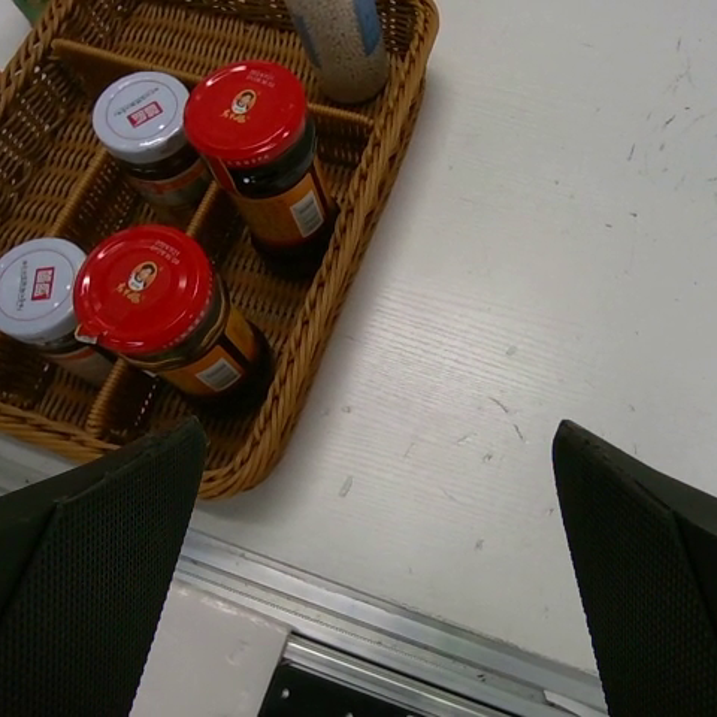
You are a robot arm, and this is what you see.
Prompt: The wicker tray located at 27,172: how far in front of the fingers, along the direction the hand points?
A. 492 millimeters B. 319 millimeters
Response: B.

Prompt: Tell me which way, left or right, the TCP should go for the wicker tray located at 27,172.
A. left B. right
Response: A.

